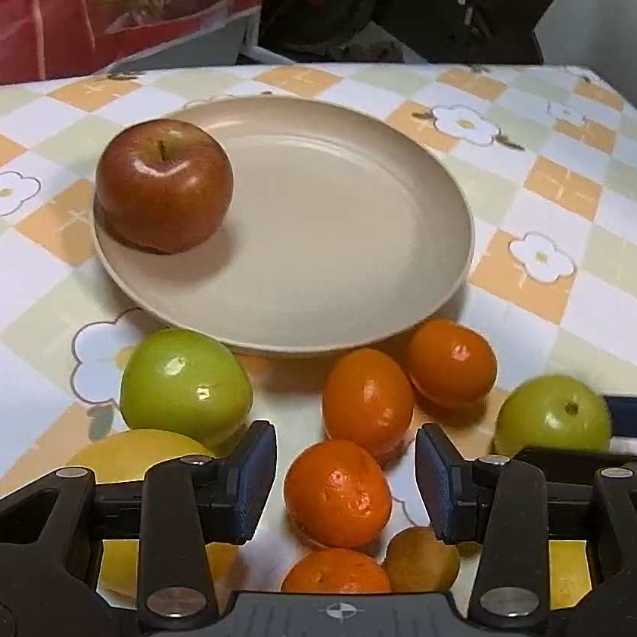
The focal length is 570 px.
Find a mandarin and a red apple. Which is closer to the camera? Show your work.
Mandarin: pixel (335, 489), depth ~ 17.9 cm
Red apple: pixel (163, 181), depth ~ 23.5 cm
Depths: 17.9 < 23.5
Answer: mandarin
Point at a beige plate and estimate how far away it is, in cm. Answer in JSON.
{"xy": [343, 239], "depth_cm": 30.0}
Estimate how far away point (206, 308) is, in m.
0.255
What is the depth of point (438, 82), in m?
0.459
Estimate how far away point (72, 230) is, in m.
0.279
